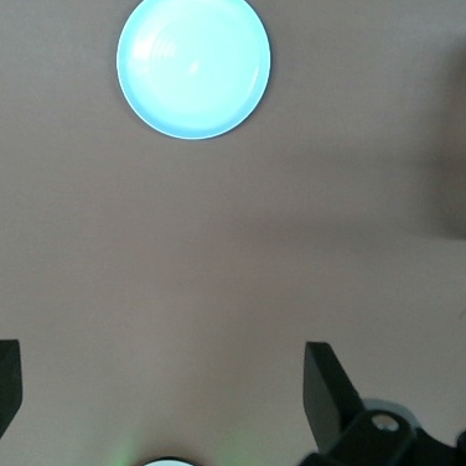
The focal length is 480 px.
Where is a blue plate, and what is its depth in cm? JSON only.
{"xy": [192, 52], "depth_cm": 58.5}
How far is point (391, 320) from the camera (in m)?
0.65
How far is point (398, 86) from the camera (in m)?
0.59
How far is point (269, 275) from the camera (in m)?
0.65
